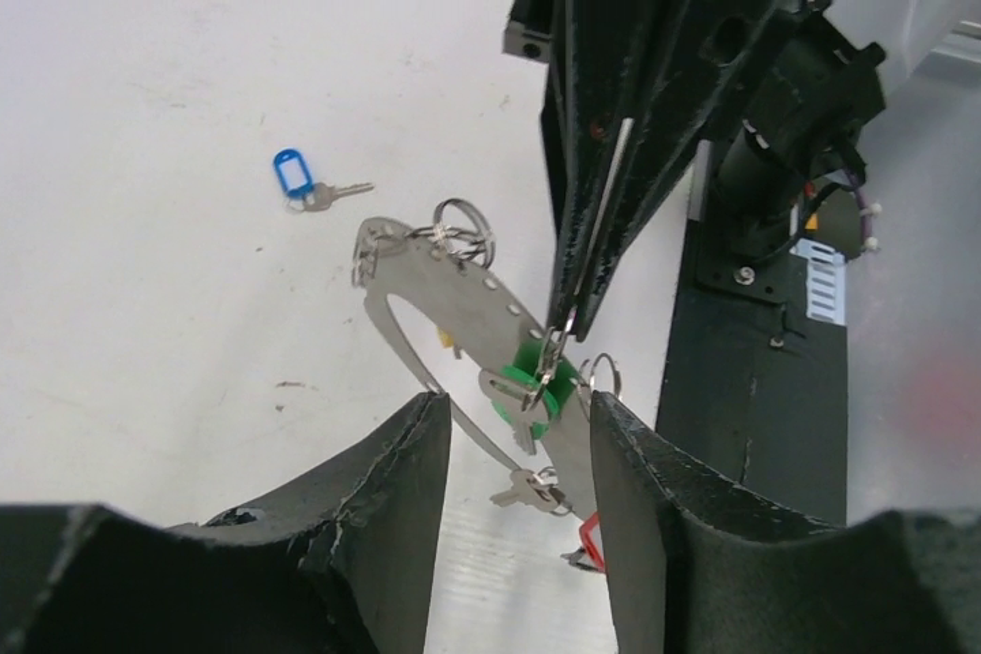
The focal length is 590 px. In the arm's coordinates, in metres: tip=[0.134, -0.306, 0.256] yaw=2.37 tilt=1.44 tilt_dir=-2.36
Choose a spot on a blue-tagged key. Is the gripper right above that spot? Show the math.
Blue-tagged key: pixel (289, 162)
Spot straight below the gripper: (484, 570)
Gap right in the picture ≈ -0.160 m
Gap up in the picture ≈ 0.282 m
Picture right, in the arm's axes = (cos(yaw), sin(yaw)) = (cos(2.37), sin(2.37)) = (-0.717, 0.697)
Picture up, in the arm's axes = (-sin(yaw), cos(yaw)) = (-0.697, -0.717)
Move = gap right × picture right + gap up × picture up = -0.160 × (-0.717, 0.697) + 0.282 × (-0.697, -0.717) = (-0.082, -0.314) m
New position = tip + move = (0.134, -0.306) + (-0.082, -0.314) = (0.052, -0.620) m
Distance to move = √((-0.082)² + (-0.314)²) = 0.325 m
Lined up (within 0.02 m)? 0.325 ≥ 0.02, so no
